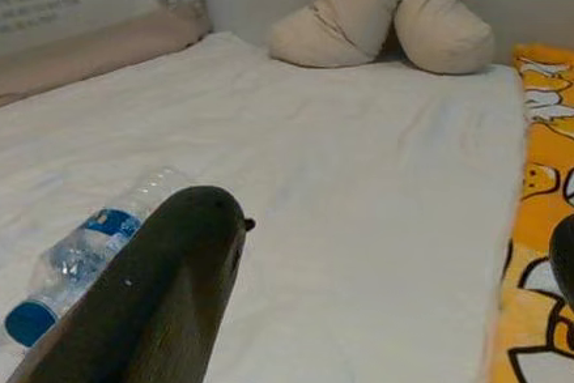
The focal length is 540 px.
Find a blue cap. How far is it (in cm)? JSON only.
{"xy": [33, 318], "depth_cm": 34.6}
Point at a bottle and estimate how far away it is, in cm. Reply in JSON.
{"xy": [69, 266], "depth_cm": 38.3}
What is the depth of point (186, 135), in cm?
72.9
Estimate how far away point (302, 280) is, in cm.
43.9
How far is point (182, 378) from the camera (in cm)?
7.4
